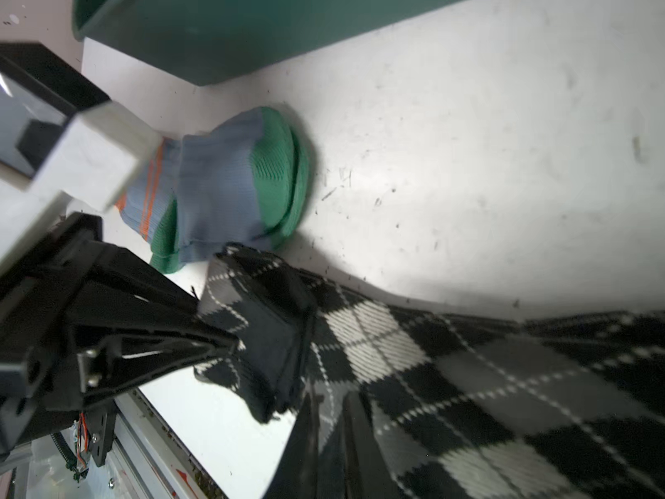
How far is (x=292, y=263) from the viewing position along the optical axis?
6.79 inches

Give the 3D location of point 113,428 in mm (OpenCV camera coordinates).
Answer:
(-255, 195, 324)

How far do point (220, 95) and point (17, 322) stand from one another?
0.193m

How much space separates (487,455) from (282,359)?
0.306 feet

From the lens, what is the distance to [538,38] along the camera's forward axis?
10.2 cm

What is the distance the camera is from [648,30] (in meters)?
0.086

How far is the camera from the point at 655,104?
0.278 ft

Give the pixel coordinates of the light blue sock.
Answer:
[225, 190]

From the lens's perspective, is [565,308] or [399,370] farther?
[399,370]

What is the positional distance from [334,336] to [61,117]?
12.6cm

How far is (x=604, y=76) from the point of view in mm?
91

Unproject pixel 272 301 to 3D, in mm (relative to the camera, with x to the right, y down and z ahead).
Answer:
(-30, 24, 139)

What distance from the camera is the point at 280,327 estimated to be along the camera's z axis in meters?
0.139

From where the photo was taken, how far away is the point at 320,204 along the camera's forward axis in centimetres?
16.1

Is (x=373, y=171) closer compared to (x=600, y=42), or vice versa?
(x=600, y=42)

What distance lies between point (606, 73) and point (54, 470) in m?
0.774

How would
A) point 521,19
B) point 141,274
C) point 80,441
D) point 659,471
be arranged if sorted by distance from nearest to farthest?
1. point 659,471
2. point 521,19
3. point 141,274
4. point 80,441

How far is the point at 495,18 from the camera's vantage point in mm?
110
